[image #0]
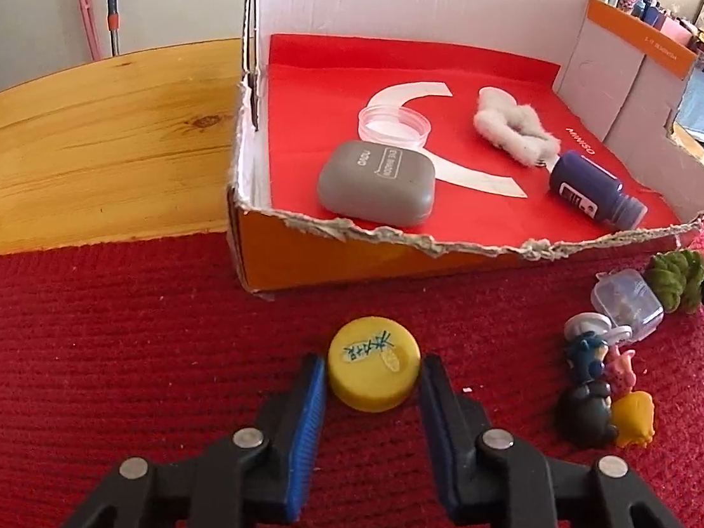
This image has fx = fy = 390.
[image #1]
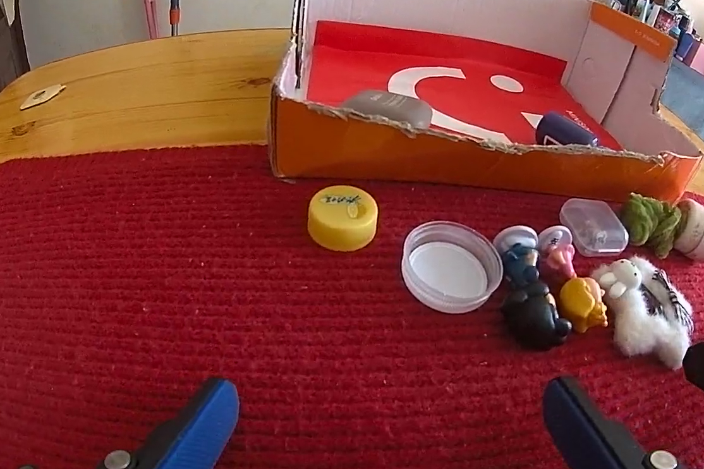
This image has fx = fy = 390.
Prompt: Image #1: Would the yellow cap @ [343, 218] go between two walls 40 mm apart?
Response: yes

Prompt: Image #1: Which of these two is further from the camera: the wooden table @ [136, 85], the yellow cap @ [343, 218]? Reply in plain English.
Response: Of the wooden table @ [136, 85] and the yellow cap @ [343, 218], the one farther from the camera is the wooden table.

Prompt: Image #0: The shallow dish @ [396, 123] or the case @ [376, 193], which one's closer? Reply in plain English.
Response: Comparing the case @ [376, 193] with the shallow dish @ [396, 123], the nearer to the camera is the case.

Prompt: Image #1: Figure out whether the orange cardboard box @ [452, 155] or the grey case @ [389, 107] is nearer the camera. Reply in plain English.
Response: Looking at the grey case @ [389, 107] and the orange cardboard box @ [452, 155], what sits nearer the lens is the orange cardboard box.

